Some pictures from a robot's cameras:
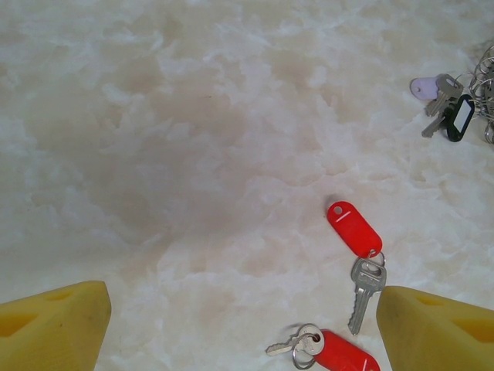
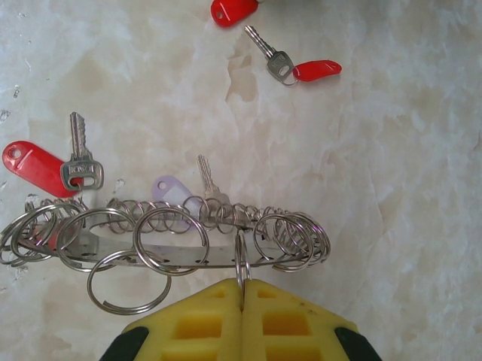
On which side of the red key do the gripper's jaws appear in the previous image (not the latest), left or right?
left
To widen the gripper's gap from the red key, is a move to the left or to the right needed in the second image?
right
